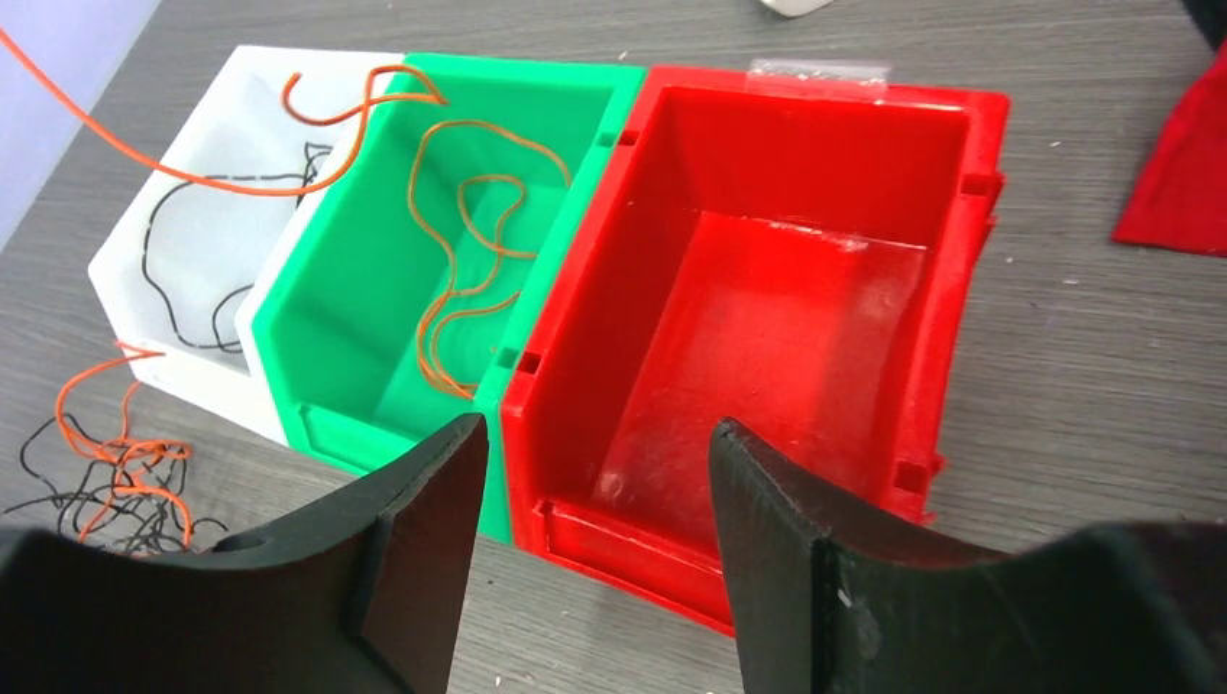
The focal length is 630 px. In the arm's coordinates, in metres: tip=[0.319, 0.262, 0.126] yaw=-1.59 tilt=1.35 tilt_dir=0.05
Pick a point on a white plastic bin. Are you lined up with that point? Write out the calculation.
White plastic bin: pixel (219, 237)
Spot straight below the gripper: (685, 520)
Error right in the picture ~ -0.228 m
Error up in the picture ~ 0.152 m
Picture right, in the arm's axes = (cos(yaw), sin(yaw)) = (cos(-1.59), sin(-1.59)) = (-0.019, -1.000)
Picture up, in the arm's axes = (-sin(yaw), cos(yaw)) = (1.000, -0.019)
Move = error right * picture right + error up * picture up = -0.228 * (-0.019, -1.000) + 0.152 * (1.000, -0.019) = (0.156, 0.225) m
New position = tip + move = (0.319, 0.262) + (0.156, 0.225) = (0.475, 0.487) m
Distance to move = sqrt(0.156**2 + 0.225**2) = 0.274 m
Lined up (within 0.02 m)? 0.274 >= 0.02, so no
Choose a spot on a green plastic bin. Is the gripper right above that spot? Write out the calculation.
Green plastic bin: pixel (363, 273)
Spot straight below the gripper: (685, 520)
Error right in the picture ~ -0.127 m
Error up in the picture ~ 0.107 m
Picture right, in the arm's axes = (cos(yaw), sin(yaw)) = (cos(-1.59), sin(-1.59)) = (-0.019, -1.000)
Picture up, in the arm's axes = (-sin(yaw), cos(yaw)) = (1.000, -0.019)
Move = error right * picture right + error up * picture up = -0.127 * (-0.019, -1.000) + 0.107 * (1.000, -0.019) = (0.109, 0.125) m
New position = tip + move = (0.319, 0.262) + (0.109, 0.125) = (0.428, 0.387) m
Distance to move = sqrt(0.109**2 + 0.125**2) = 0.166 m
Lined up (within 0.02 m)? 0.166 >= 0.02, so no
